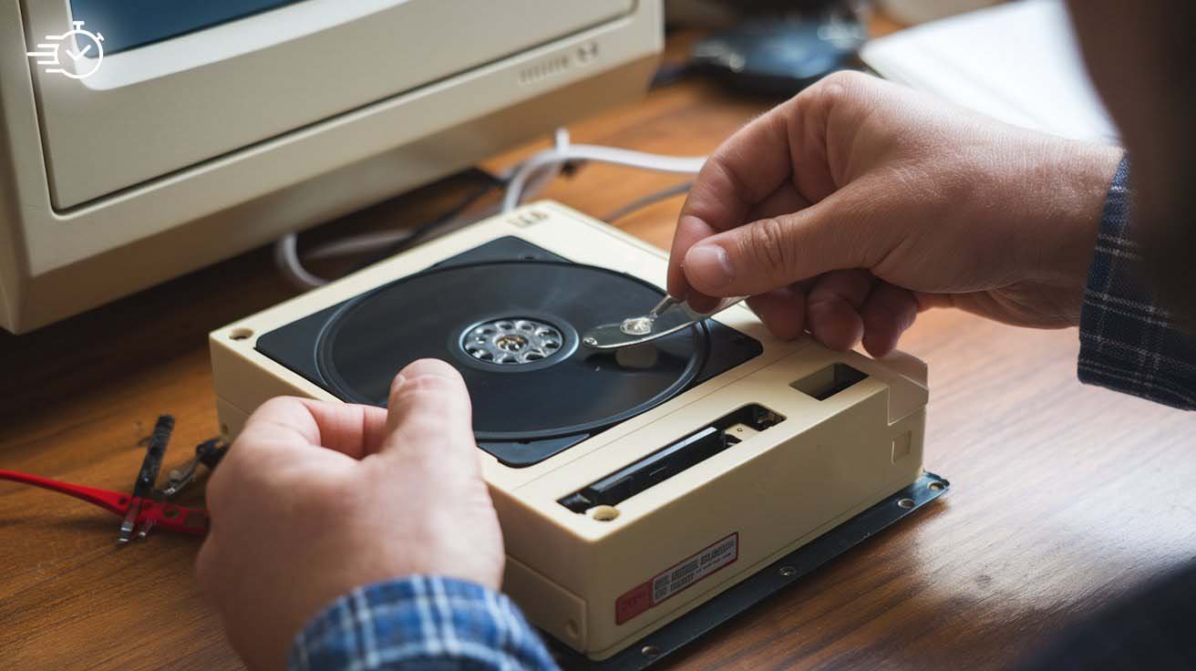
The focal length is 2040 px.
- What is the longest measurement of the beige plastic case? Give it in mm.
- around 195 mm
- Please, the length of the dark disk surface @ (513, 387)? Give it in mm.
- around 114 mm
- Please determine how far apart the beige plastic case @ (675, 513) and the dark disk surface @ (513, 387) are. Give it in mm.
- around 76 mm
